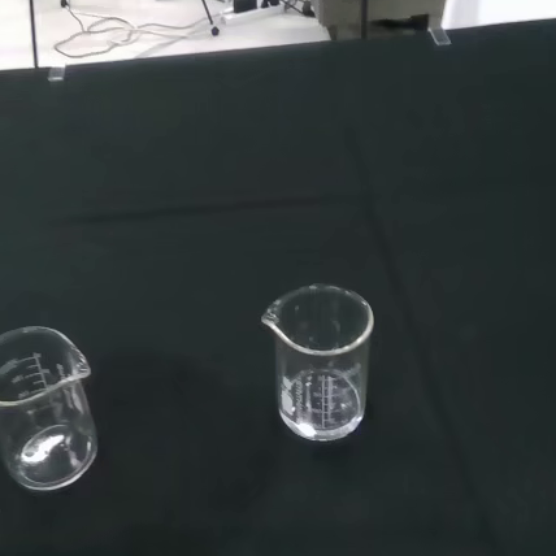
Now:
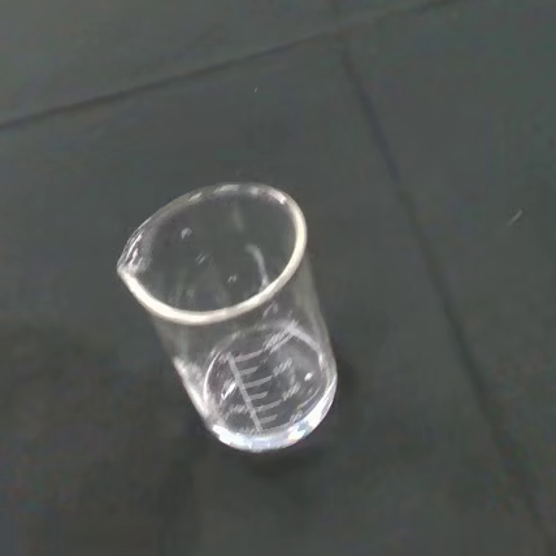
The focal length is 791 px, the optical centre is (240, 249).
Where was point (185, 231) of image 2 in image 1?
[297, 307]
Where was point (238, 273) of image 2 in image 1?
[318, 336]
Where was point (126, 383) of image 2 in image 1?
[230, 393]
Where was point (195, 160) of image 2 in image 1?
[270, 260]
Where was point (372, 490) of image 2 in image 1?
[382, 469]
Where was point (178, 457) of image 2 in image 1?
[265, 439]
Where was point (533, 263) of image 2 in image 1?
[482, 357]
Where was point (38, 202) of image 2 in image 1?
[160, 270]
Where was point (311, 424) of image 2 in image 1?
[348, 429]
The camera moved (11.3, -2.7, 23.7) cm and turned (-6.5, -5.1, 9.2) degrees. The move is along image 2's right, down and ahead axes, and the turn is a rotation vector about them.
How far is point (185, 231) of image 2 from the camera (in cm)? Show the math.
Match in image 1: (297, 307)
Lens distortion: small
Corrected for the turn = (297, 307) rotated by (6.5, 5.1, -9.2) degrees = (370, 202)
Shift in x = 370 - 185 = 185 px
Pixels from centre = 370 - 240 = 130 px
Depth = (focal length · move right - pixels from centre · move ahead) / shift = (791 · 11.3 - 130 · 23.7) / 185 = (8938.3 - 3081) / 185 = 5857.3 / 185 = 31.7 cm
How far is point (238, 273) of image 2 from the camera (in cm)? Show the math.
Match in image 1: (318, 336)
Lens distortion: small
Corrected for the turn = (318, 336) rotated by (6.5, 5.1, -9.2) degrees = (395, 227)
Shift in x = 395 - 238 = 157 px
Pixels from centre = 395 - 240 = 155 px
Depth = (focal length · move right - pixels from centre · move ahead) / shift = (791 · 11.3 - 155 · 23.7) / 157 = (8938.3 - 3673.5) / 157 = 5264.8 / 157 = 33.5 cm
